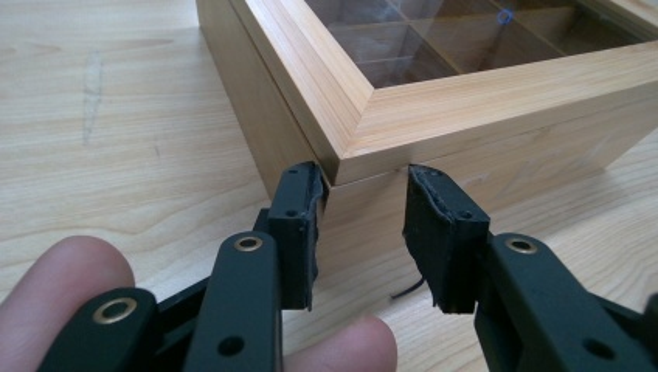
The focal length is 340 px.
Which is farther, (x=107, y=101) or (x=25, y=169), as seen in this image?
(x=107, y=101)

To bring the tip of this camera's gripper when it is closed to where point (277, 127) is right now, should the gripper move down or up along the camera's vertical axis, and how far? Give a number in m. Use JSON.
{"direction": "up", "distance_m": 0.025}

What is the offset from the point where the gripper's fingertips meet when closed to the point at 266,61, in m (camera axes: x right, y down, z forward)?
(-0.033, -0.048, 0.013)

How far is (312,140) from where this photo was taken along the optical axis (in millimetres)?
98

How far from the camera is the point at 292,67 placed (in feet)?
0.340

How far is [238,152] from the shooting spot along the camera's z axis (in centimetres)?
19.6

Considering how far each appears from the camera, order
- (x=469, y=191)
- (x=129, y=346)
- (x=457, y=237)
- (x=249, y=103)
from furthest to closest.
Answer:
(x=249, y=103) > (x=469, y=191) > (x=457, y=237) > (x=129, y=346)

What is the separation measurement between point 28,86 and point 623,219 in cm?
37.7

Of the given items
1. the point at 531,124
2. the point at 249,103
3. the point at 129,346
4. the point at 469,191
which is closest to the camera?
the point at 129,346

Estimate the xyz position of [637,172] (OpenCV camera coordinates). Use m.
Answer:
(0.222, -0.010, 0.241)

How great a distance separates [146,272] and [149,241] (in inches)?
0.61

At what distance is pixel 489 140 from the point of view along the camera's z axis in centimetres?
11.2

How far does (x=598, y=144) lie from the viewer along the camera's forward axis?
183mm

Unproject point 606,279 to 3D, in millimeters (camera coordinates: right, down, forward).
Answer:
(151, 51, 182)

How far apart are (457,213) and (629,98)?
132 mm

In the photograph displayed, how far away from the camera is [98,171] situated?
175 mm

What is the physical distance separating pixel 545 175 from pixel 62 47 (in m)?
0.319

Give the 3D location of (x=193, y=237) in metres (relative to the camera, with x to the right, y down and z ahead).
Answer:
(-0.065, 0.025, 0.161)

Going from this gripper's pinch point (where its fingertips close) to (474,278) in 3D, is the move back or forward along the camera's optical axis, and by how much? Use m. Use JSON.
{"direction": "back", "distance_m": 0.035}

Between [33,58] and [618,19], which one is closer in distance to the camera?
[618,19]

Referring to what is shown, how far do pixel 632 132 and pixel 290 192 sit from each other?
0.706ft

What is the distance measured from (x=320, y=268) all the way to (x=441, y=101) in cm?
8.6

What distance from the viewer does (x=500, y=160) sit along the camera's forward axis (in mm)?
136

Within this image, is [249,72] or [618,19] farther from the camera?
[618,19]

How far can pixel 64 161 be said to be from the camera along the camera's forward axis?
0.574ft

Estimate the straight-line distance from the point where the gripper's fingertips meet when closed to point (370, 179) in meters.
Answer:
0.015

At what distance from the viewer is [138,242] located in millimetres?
156
